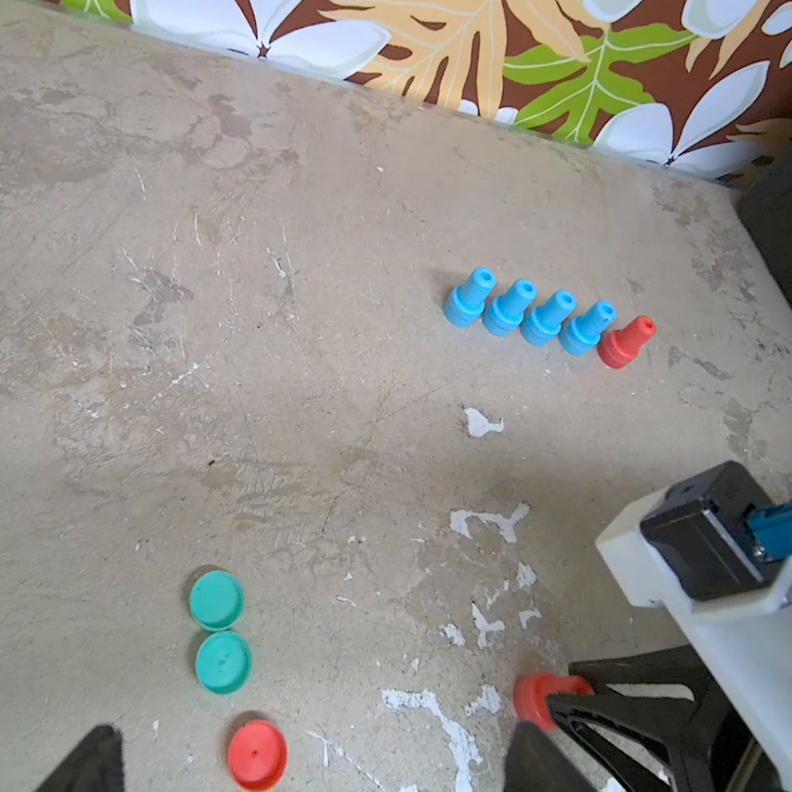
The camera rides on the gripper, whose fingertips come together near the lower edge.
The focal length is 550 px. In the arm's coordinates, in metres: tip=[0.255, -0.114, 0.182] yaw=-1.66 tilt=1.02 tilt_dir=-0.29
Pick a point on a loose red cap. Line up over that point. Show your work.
Loose red cap: pixel (256, 753)
Spot straight below the gripper: (199, 771)
Error right in the picture ≈ 0.025 m
Error up in the picture ≈ 0.006 m
Picture right, in the arm's axes = (cos(yaw), sin(yaw)) = (cos(-1.66), sin(-1.66)) = (-0.089, -0.996)
Picture up, in the arm's axes = (-sin(yaw), cos(yaw)) = (0.996, -0.089)
Move = error right * picture right + error up * picture up = 0.025 * (-0.089, -0.996) + 0.006 * (0.996, -0.089) = (0.004, -0.025) m
Goal = tip + move = (0.255, -0.114) + (0.004, -0.025) = (0.259, -0.139) m
Distance to move = sqrt(0.004^2 + (-0.025)^2) = 0.025 m
Already lined up (within 0.02 m)? 0.025 >= 0.02, so no
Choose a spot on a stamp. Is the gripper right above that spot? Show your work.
Stamp: pixel (538, 702)
Spot straight below the gripper: (199, 771)
Error right in the picture ≈ 0.166 m
Error up in the picture ≈ 0.029 m
Picture right, in the arm's axes = (cos(yaw), sin(yaw)) = (cos(-1.66), sin(-1.66)) = (-0.089, -0.996)
Picture up, in the arm's axes = (-sin(yaw), cos(yaw)) = (0.996, -0.089)
Move = error right * picture right + error up * picture up = 0.166 * (-0.089, -0.996) + 0.029 * (0.996, -0.089) = (0.014, -0.168) m
Goal = tip + move = (0.255, -0.114) + (0.014, -0.168) = (0.269, -0.282) m
Distance to move = sqrt(0.014^2 + (-0.168)^2) = 0.169 m
Lined up (within 0.02 m)? 0.169 >= 0.02, so no
